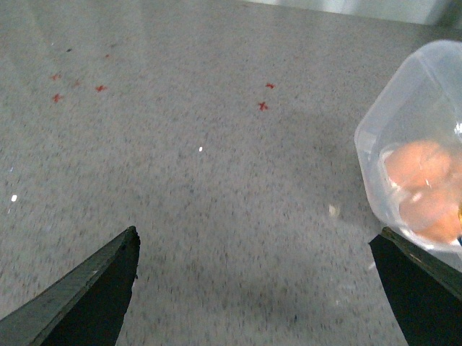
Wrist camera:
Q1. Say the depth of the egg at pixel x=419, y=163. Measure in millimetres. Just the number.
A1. 220

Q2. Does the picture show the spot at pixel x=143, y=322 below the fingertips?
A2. yes

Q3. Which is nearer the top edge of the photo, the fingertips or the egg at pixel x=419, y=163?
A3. the egg at pixel x=419, y=163

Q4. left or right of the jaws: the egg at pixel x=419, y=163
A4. right

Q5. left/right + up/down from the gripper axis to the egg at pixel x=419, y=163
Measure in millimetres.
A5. 137 to the right; 31 down

